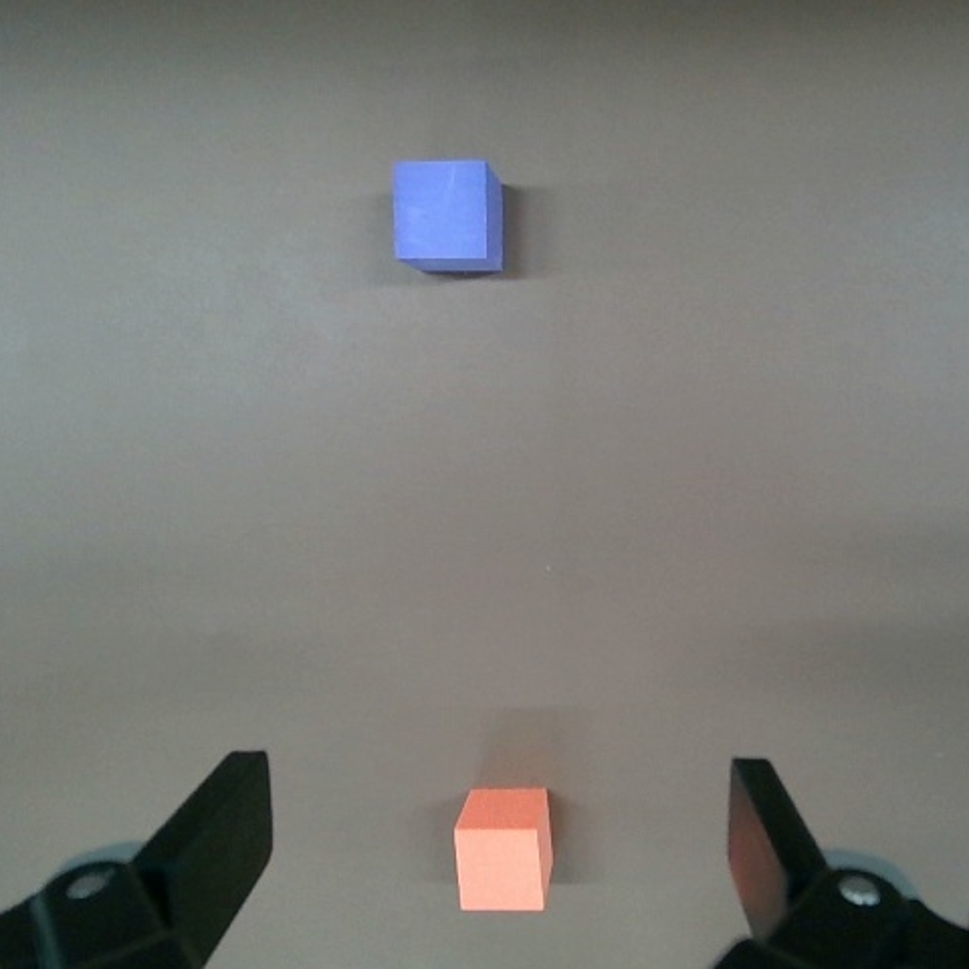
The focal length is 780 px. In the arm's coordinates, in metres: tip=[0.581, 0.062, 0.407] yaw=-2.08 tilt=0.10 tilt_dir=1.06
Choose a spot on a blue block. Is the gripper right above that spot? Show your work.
Blue block: pixel (447, 202)
Going straight down, the gripper lands at: (594, 505)
Gap right in the picture ≈ -0.089 m
Gap up in the picture ≈ 0.201 m
Picture right, in the arm's axes = (cos(yaw), sin(yaw)) = (cos(-2.08), sin(-2.08)) = (-0.487, -0.873)
Picture up, in the arm's axes = (-sin(yaw), cos(yaw)) = (0.873, -0.487)
Move = gap right * picture right + gap up * picture up = -0.089 * (-0.487, -0.873) + 0.201 * (0.873, -0.487) = (0.219, -0.020) m
New position = tip + move = (0.581, 0.062) + (0.219, -0.020) = (0.800, 0.042) m
Distance to move = sqrt(0.219^2 + (-0.020)^2) = 0.220 m
Lined up (within 0.02 m)? 0.220 >= 0.02, so no
